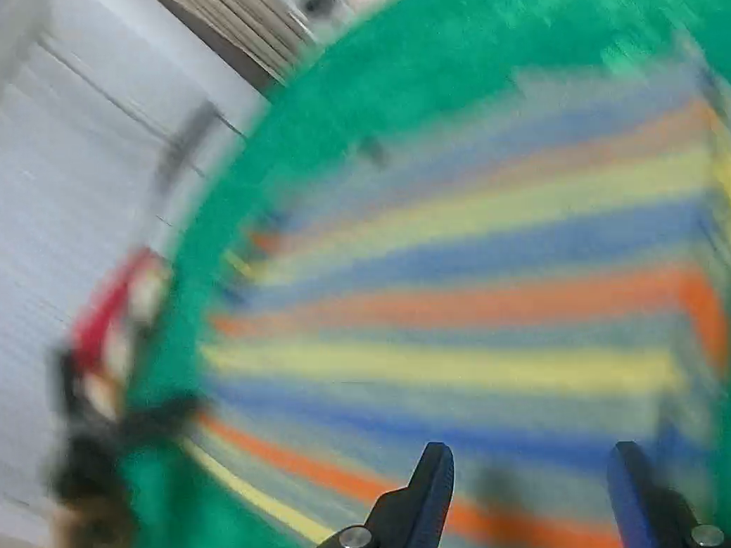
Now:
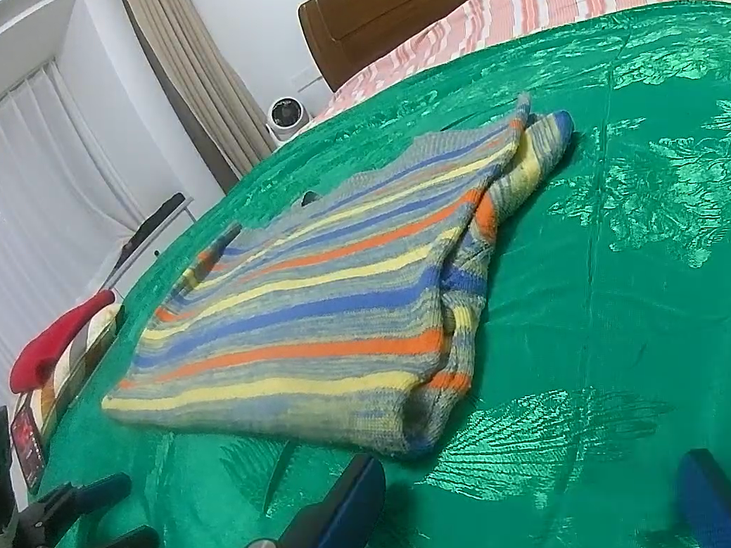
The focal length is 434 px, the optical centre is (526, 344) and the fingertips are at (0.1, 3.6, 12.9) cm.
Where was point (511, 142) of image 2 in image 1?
[706, 145]
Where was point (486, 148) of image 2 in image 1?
[665, 138]
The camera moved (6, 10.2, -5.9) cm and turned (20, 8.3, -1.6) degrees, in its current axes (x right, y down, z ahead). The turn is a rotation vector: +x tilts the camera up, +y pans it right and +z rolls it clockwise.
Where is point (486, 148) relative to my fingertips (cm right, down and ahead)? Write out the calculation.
Match in image 1: (665, 138)
Lens distortion: large, but it mostly cancels out here
Corrected for the turn = (665, 138) rotated by (-20, -8.3, 1.6) degrees = (592, 309)
Disparity in y = 309 − 148 = 161 px
Pixels from centre = 309 − 344 = -35 px
Depth = (focal length × move down − pixels from centre × move ahead) ÷ disparity = (434 × 10.2 − (-35) × (-5.9)) ÷ 161 = (4426.8 − 206.5) ÷ 161 = 4220.3 ÷ 161 = 26.2 cm
Right of the camera ≈ -2.6 cm
Down from the camera ≈ -12.8 cm
From the fingertips = (right, down, depth) − fingertips = (-2.6, -12.8, 26.2) − (0.1, 3.6, 12.9) = (-2.7, -16.4, 13.3) cm
Between the fingers? no
